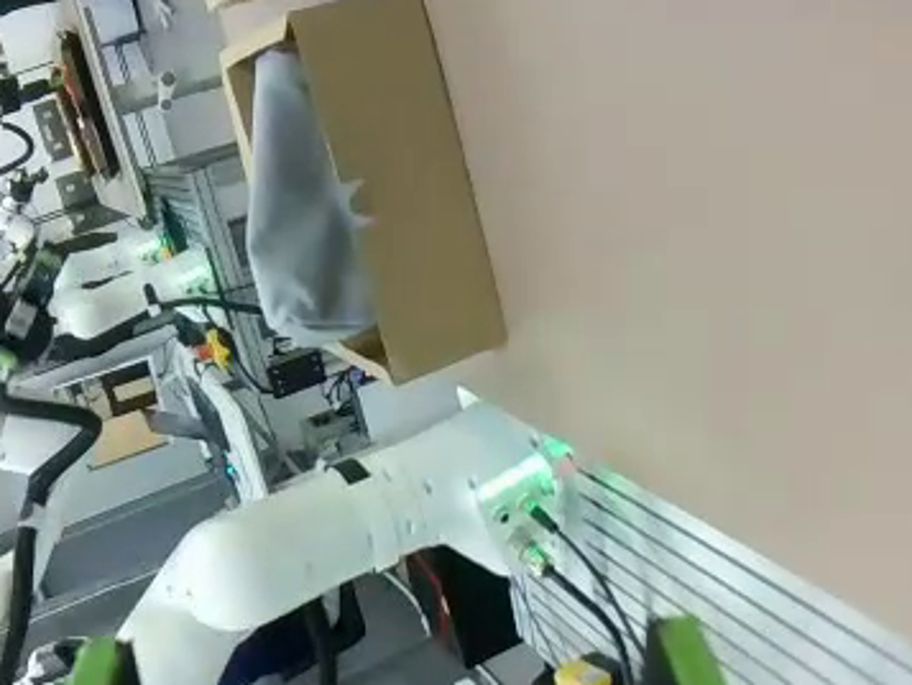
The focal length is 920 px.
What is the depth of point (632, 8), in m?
0.36
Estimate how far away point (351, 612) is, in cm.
301.3
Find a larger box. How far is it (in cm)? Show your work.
Position in the image: (366, 47)
Edges: (315, 9), (410, 378)
Size in pixels = √((410 - 315)² + (378 - 9)²) = 381 px
True size ≈ 23.4 cm
Depth = focal length · true size / size in pixels = 920 · 23.4 / 381 = 56.5 cm
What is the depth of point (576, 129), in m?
0.44
